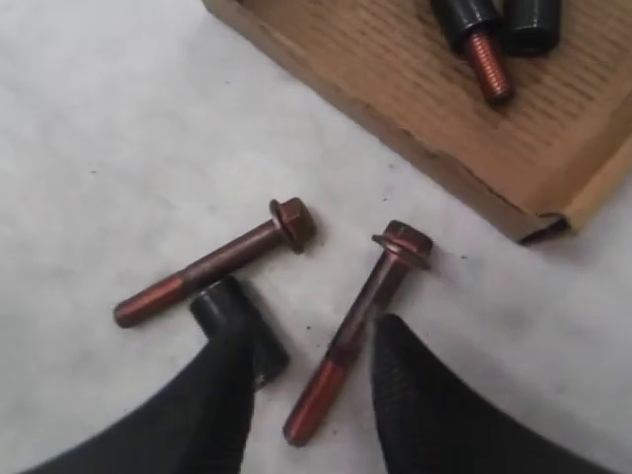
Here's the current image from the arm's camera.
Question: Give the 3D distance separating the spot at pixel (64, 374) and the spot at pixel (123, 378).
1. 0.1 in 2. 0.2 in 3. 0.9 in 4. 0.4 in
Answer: 3. 0.9 in

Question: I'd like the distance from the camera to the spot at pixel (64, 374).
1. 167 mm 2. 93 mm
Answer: 1. 167 mm

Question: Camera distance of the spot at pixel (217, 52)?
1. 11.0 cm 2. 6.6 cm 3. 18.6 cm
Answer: 3. 18.6 cm

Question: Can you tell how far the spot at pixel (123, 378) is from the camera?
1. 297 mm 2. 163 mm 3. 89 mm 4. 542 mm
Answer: 2. 163 mm

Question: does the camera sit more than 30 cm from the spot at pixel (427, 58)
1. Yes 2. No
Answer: 2. No

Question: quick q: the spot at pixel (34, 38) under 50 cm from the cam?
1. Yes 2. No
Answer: 1. Yes

